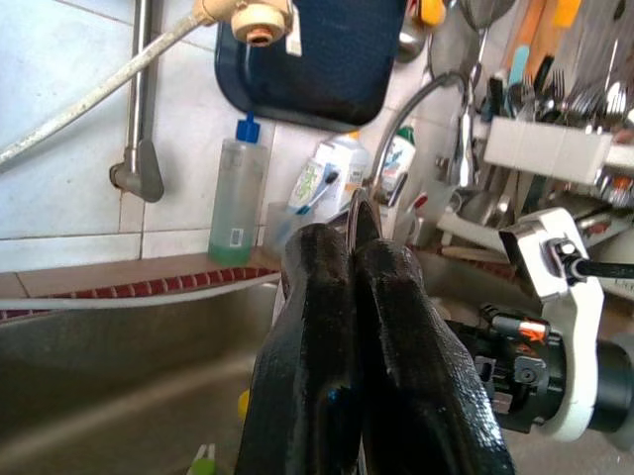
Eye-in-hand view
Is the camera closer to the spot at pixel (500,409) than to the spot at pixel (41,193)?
Yes
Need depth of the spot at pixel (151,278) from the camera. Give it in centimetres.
Depth: 48.0 cm.
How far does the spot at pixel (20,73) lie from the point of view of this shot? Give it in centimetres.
I'd estimate 37.1 cm.
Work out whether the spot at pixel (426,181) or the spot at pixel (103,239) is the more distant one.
The spot at pixel (426,181) is deeper.
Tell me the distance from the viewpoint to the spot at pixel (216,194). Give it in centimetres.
Estimated at 54.5 cm.
